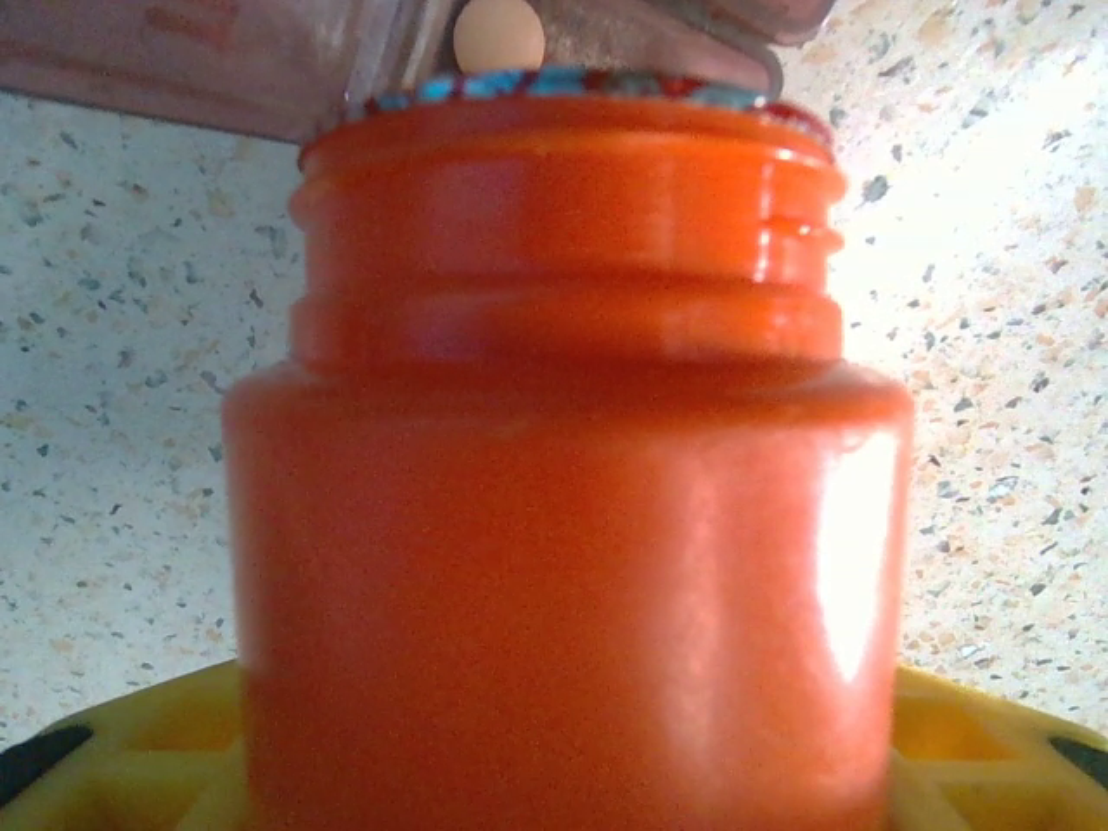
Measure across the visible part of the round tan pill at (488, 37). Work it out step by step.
Actual size ≈ 1.0 cm
Edges: (454, 37), (544, 37)
Size in pixels = 544 - 454 = 90 px
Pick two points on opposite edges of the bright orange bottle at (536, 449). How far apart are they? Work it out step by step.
Actual size ≈ 5.2 cm
Edges: (227, 449), (911, 449)
Size in pixels = 911 - 227 = 684 px
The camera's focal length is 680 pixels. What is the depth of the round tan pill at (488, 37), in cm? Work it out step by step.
Distance = focal length * actual size / size in pixels = 680 * 1.0 / 90 = 7.6 cm
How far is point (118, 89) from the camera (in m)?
0.09
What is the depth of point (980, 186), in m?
0.10
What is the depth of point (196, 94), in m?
0.09
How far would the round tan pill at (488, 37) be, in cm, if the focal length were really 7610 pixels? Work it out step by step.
Distance = focal length * actual size / size in pixels = 7610 * 1.0 / 90 = 84.6 cm
